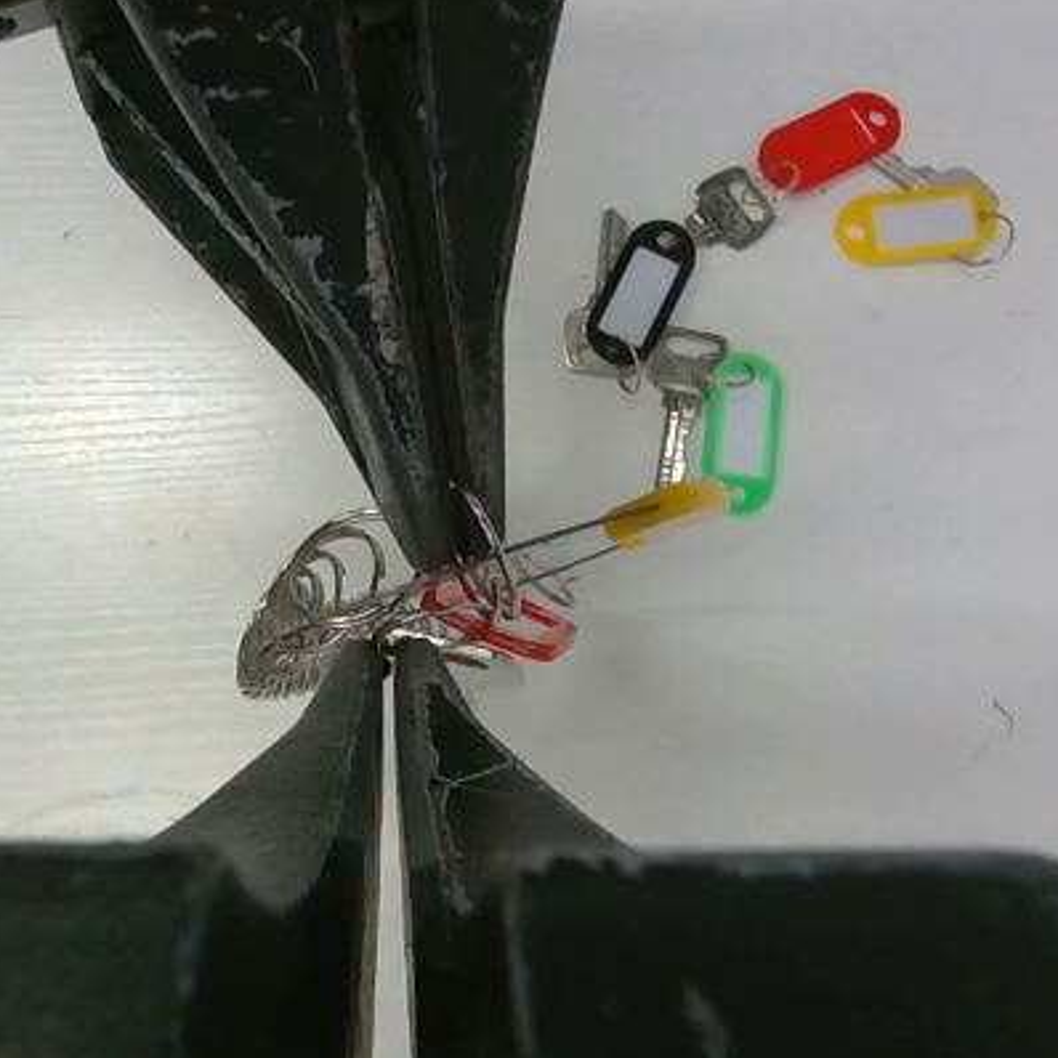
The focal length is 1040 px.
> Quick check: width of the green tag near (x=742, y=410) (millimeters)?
22 millimeters
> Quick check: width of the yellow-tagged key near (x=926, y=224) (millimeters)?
22 millimeters
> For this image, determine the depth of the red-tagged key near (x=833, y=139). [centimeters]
31.6 centimeters
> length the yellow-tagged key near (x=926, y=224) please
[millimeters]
51 millimeters
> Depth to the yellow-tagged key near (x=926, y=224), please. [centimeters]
31.8 centimeters
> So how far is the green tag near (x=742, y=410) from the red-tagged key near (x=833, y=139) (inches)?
3.5 inches
